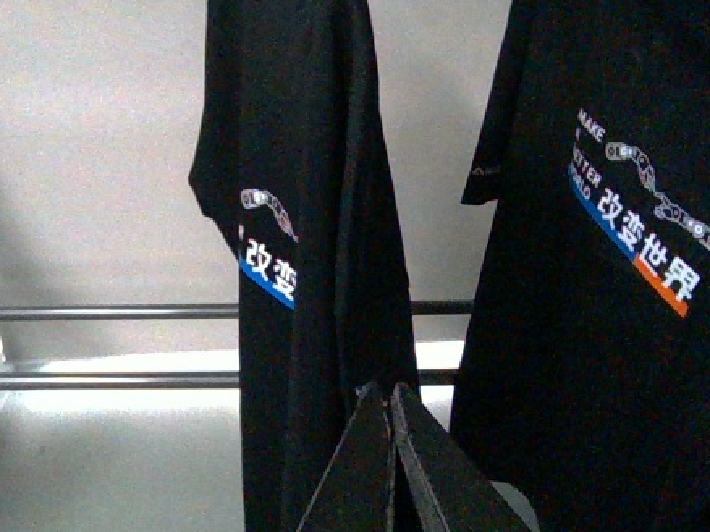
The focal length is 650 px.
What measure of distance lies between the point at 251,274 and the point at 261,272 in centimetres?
2.2

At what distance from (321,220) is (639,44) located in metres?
0.371

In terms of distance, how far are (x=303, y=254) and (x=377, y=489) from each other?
0.786 feet

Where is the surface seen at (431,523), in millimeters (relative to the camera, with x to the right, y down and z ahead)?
(8, 29, 73)

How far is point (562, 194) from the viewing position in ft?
2.223

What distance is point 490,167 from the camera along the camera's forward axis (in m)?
0.718

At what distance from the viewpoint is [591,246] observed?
2.103 feet

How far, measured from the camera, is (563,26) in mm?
611

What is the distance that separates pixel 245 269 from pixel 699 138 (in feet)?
1.200

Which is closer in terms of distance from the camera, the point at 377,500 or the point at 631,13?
the point at 377,500

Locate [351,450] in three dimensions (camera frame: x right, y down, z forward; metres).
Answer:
(-0.001, 0.023, 0.082)

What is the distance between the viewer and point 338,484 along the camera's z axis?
76 millimetres

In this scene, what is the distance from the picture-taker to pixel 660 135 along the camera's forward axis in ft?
1.713

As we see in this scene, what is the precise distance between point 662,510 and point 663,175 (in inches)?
10.23

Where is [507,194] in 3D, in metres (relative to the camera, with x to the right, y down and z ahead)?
(0.169, -0.080, 0.731)

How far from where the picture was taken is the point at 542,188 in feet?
2.274

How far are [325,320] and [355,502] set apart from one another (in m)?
0.236

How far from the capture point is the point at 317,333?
313 millimetres

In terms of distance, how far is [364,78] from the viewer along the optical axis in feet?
0.859
